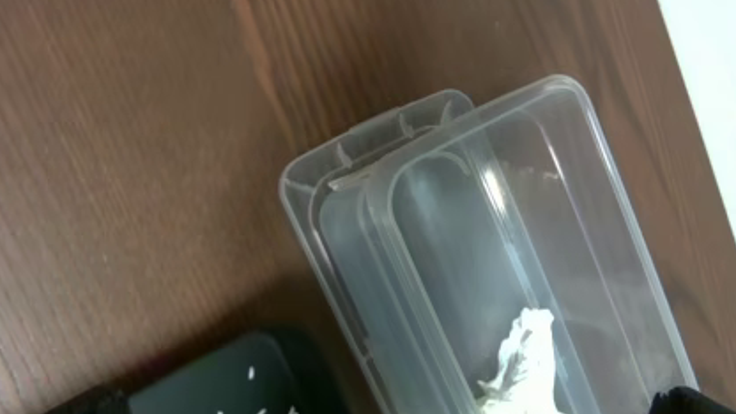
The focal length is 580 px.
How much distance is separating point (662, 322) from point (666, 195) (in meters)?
0.193

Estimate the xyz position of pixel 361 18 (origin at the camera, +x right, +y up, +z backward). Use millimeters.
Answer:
(-3, 113, -347)

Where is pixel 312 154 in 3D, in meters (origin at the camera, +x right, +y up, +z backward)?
(-0.031, 0.029, -0.326)

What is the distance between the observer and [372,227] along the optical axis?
23.6cm

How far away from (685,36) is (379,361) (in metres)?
0.370

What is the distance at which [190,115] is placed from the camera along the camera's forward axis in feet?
0.982

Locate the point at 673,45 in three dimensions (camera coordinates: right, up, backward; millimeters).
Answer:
(259, 137, -476)

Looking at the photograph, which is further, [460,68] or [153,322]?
[460,68]

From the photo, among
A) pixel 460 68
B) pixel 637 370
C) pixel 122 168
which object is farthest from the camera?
pixel 460 68

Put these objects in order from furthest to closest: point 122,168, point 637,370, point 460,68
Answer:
point 460,68 → point 637,370 → point 122,168

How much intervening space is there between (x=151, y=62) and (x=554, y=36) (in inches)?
11.01

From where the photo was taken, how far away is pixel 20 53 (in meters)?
0.268

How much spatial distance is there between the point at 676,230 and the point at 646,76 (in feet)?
0.424

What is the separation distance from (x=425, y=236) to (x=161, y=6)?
0.193 meters

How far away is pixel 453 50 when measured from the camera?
14.79 inches

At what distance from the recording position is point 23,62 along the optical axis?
268 mm

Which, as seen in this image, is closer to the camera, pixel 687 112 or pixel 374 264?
pixel 374 264

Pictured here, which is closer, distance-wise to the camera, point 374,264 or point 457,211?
point 374,264

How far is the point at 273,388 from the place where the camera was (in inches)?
12.04

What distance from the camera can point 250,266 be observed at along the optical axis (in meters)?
0.308

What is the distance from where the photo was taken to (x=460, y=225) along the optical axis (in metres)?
0.365

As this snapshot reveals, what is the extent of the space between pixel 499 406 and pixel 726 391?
0.276 m

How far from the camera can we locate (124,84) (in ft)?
0.941
